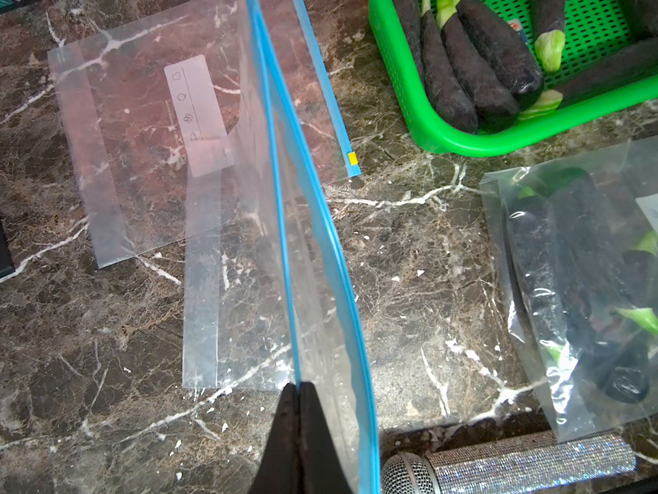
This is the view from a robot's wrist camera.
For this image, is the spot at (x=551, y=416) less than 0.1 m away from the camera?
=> No.
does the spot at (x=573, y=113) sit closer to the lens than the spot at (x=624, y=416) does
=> Yes.
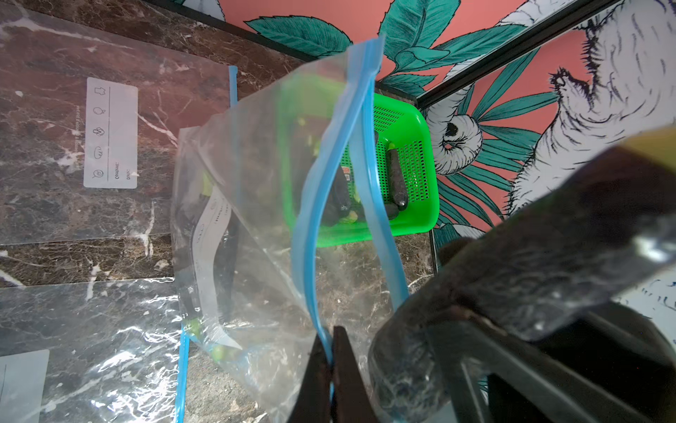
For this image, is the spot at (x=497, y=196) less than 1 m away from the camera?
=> Yes.
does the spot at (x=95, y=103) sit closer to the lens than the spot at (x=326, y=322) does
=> Yes.
